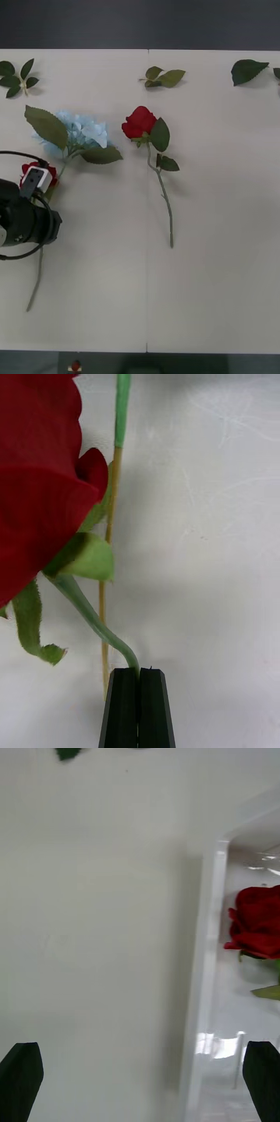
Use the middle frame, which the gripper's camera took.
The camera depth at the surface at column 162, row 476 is 11.1 cm.
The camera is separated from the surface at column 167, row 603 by 12.0 cm.
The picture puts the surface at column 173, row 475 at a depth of 11.2 cm.
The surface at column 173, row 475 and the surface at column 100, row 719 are 13.4 cm apart.
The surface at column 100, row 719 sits 12.3 cm from the camera.
